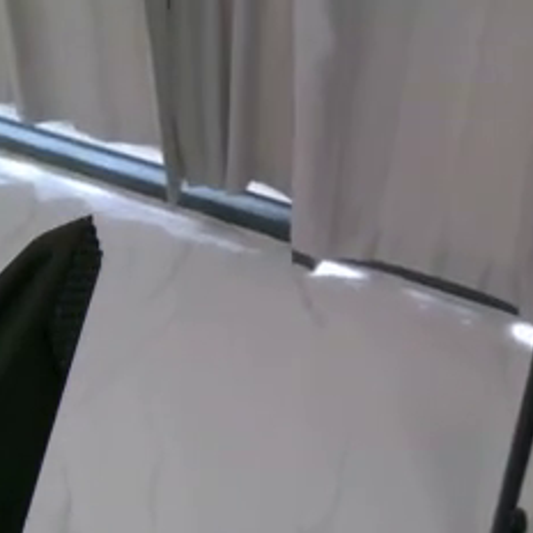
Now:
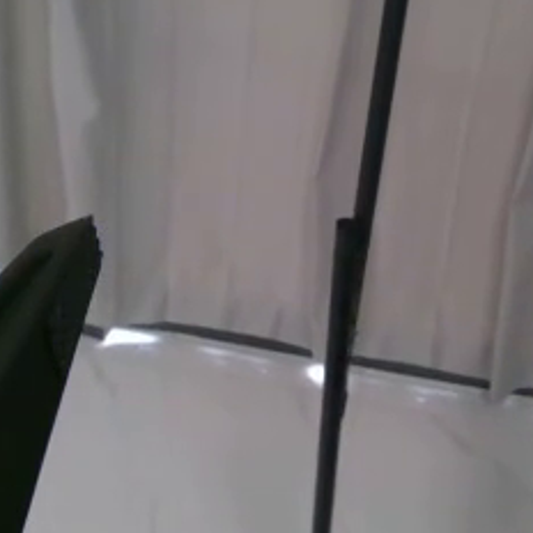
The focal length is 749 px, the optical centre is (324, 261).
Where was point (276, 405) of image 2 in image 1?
[477, 362]
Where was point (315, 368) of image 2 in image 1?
[523, 328]
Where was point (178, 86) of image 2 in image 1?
[414, 24]
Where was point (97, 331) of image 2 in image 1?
[309, 261]
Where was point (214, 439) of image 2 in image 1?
[410, 382]
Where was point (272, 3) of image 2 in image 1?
out of view
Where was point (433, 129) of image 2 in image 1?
out of view
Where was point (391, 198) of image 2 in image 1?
out of view
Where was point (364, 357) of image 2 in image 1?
out of view
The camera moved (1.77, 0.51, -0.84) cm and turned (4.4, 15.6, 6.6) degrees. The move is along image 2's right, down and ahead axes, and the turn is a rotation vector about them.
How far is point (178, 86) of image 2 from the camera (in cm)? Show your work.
Same point in image 1: (414, 24)
Lens distortion: small
With the camera's turn undone = (414, 24) rotated by (-4.4, -15.6, -6.6) degrees = (185, 87)
Disparity in x = 185 − 178 = 7 px, too small to triangulate
Estimated depth ≈ 154.3 cm
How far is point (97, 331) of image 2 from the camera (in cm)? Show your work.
Same point in image 1: (309, 261)
Lens distortion: small
With the camera's turn undone = (309, 261) rotated by (-4.4, -15.6, -6.6) degrees = (102, 334)
Disparity in x = 102 − 97 = 5 px, too small to triangulate
Estimated depth ≈ 174.0 cm
